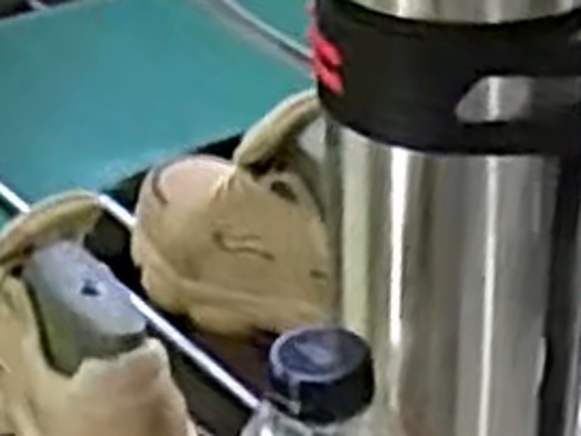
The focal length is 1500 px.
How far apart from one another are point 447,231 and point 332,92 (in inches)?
2.91

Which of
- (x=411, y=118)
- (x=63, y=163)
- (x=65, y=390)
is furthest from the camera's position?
(x=63, y=163)

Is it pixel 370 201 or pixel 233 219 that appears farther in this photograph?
pixel 233 219

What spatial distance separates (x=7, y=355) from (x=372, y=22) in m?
0.396

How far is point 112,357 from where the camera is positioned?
783mm

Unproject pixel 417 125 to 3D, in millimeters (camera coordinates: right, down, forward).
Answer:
(47, -35, 564)

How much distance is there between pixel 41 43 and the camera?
1.384 meters

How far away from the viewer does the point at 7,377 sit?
0.863m

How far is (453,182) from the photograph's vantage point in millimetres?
583

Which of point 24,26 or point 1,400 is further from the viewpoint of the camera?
point 24,26

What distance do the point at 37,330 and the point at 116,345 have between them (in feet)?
0.237

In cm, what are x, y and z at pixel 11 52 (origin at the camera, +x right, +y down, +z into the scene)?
(-25.9, -15.4, 138.1)

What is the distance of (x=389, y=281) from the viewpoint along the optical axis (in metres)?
0.600

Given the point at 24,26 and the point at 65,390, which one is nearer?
the point at 65,390

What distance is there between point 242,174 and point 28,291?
0.196 metres

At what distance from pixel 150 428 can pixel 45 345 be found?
78mm

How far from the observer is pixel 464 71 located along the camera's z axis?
55.3 cm

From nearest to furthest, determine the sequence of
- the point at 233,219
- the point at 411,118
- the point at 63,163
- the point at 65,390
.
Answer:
the point at 411,118, the point at 65,390, the point at 233,219, the point at 63,163

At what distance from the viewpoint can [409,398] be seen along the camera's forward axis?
623 millimetres

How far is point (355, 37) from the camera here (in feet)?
1.818

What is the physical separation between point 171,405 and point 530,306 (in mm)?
271

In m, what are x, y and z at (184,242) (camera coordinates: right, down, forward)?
(-0.072, 0.017, 1.013)

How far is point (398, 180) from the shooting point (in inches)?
22.86
